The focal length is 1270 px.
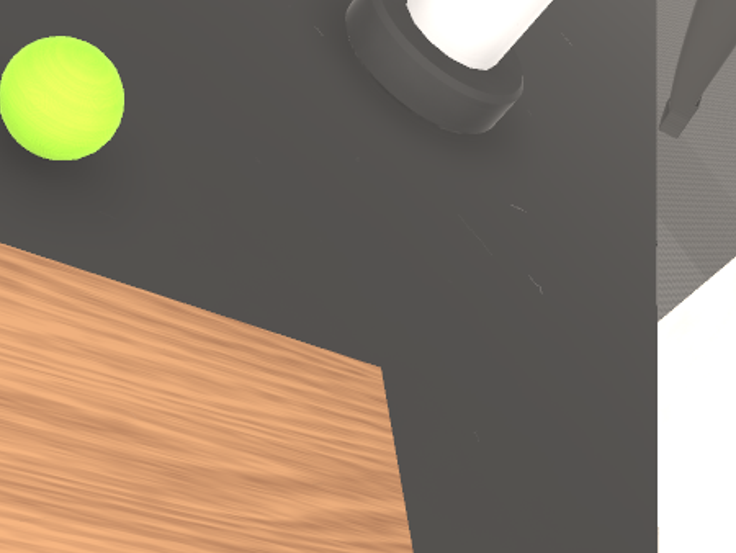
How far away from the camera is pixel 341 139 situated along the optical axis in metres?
0.716

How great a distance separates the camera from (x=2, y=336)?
0.484 metres

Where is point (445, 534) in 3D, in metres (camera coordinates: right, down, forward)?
(0.034, 0.113, 0.561)

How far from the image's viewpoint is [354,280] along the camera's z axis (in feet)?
2.097

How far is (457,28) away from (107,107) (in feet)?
0.965

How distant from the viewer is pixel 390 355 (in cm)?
61.8

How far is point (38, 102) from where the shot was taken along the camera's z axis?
0.525m

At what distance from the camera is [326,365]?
0.585 meters

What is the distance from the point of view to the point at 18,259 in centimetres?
51.4

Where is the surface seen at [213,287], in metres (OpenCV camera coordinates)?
(-0.070, 0.005, 0.574)

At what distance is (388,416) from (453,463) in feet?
0.127

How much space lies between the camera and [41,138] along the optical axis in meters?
0.533

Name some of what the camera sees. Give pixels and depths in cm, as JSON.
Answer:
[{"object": "ball", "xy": [61, 98], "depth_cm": 52.5}]
